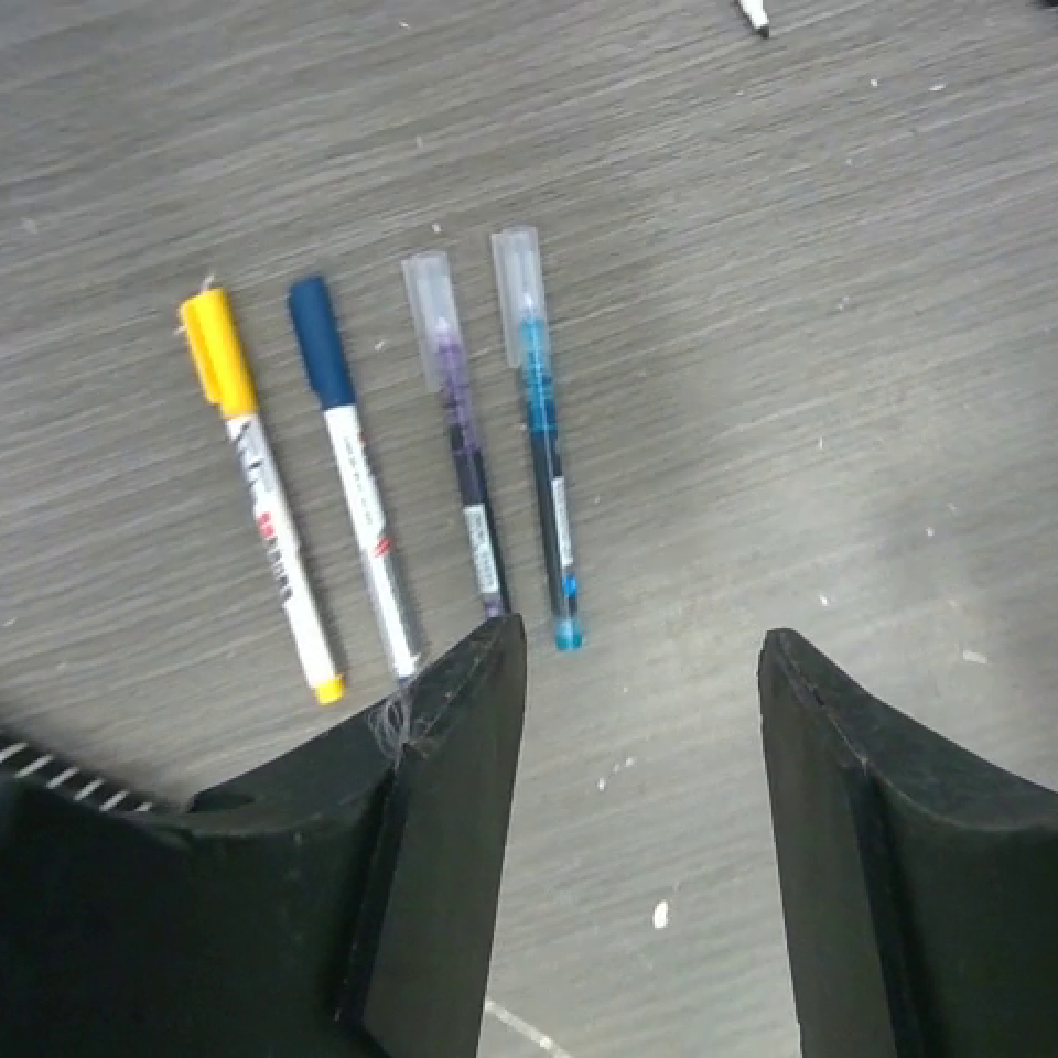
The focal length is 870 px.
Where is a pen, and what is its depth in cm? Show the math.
Location: (208, 318)
Edge pixels: (199, 294), (324, 703)
Size in pixels = √((324 − 199)² + (703 − 294)²) = 428 px
True size ≈ 13.9 cm
Distance from the camera = focal length × true size / size in pixels = 870 × 13.9 / 428 = 28.3 cm
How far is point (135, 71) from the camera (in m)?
0.270
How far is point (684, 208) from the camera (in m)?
0.286
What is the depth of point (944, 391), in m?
0.300
